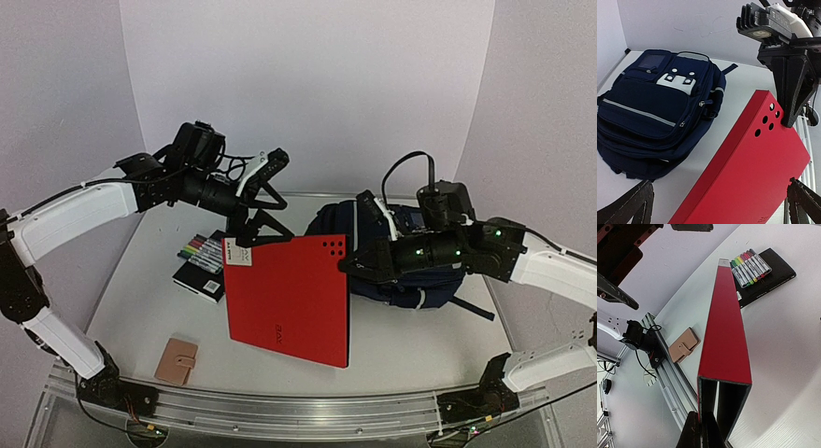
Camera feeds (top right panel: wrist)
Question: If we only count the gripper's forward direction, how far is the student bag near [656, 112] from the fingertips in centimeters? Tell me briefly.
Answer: Something like 25.4cm.

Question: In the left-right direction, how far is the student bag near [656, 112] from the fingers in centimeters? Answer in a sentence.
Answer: I'd say 15.7cm left.

